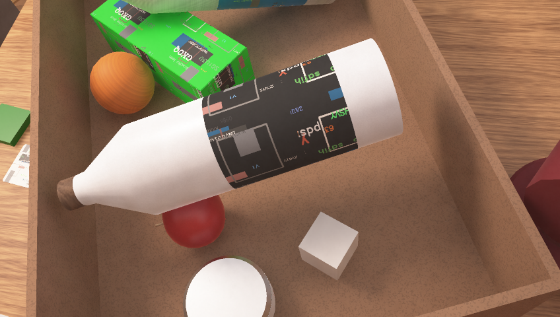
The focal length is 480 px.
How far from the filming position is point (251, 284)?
1.491 ft

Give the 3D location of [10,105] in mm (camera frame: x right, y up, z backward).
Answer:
(-362, 72, -650)

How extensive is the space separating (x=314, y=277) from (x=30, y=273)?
25.7cm

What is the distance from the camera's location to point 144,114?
2.004 feet

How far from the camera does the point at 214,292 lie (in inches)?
17.93

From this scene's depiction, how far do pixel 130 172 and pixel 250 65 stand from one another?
231 millimetres

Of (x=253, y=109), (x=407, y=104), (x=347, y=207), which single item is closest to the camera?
(x=253, y=109)

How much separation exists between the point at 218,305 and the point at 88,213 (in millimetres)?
191

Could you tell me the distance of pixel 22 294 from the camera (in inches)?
20.43

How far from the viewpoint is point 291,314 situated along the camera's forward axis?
47.1cm

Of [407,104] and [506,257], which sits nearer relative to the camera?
[506,257]

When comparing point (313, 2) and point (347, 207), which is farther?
point (313, 2)

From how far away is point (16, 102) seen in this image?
65.2 centimetres

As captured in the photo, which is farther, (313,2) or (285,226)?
(313,2)

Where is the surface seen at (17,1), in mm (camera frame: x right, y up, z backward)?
(-1028, 614, -1892)

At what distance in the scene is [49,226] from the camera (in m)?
0.440

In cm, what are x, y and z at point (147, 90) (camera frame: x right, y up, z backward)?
(-15.8, 8.2, -57.8)

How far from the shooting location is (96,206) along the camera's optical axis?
1.824 ft

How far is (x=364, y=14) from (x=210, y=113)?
334mm

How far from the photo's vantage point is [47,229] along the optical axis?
1.431ft

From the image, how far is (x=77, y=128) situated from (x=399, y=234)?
1.262 feet

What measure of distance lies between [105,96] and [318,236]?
29.6 cm

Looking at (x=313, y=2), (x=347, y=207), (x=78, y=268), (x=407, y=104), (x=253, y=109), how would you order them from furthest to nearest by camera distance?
(x=313, y=2)
(x=407, y=104)
(x=347, y=207)
(x=78, y=268)
(x=253, y=109)
